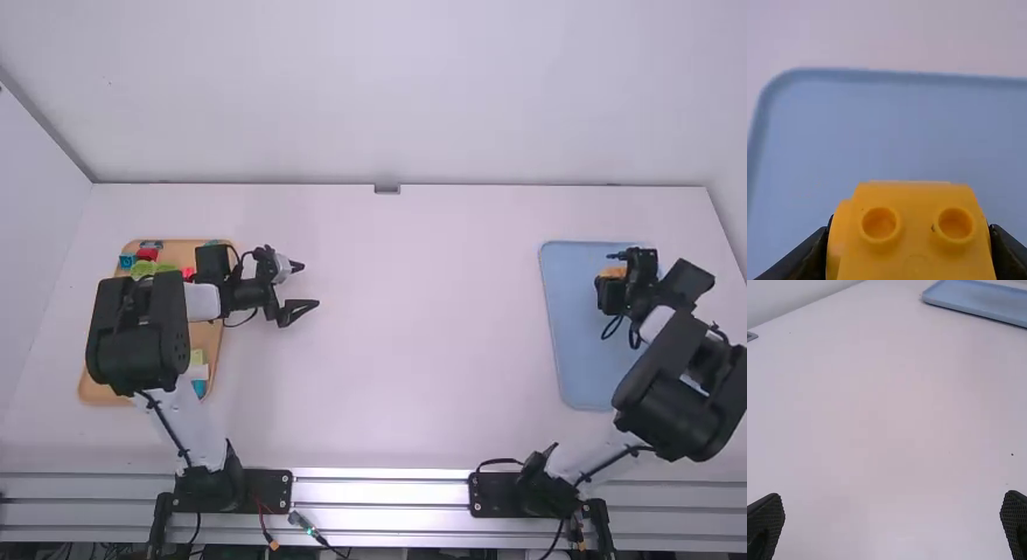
If we only count the gripper's forward direction, how far is the tray located at x=914, y=129 from the fingertips?
=> 0.119 metres.
How far do I need to slide sideways to line up with the tray located at x=914, y=129?
=> Right 0.003 metres.
How far am I from the assembly located at x=915, y=241, measured at the fingertips?
=> 0.029 metres.
